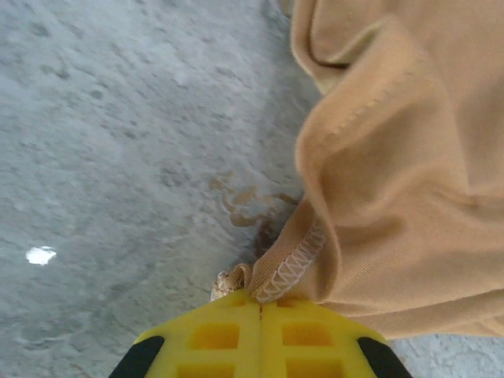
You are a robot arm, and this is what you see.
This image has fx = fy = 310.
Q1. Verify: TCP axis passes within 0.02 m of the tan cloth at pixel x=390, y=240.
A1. Nope

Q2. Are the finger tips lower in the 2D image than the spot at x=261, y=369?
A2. Nope

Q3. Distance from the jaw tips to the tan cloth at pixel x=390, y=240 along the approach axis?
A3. Approx. 0.016 m

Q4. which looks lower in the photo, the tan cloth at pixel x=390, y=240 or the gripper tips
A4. The gripper tips

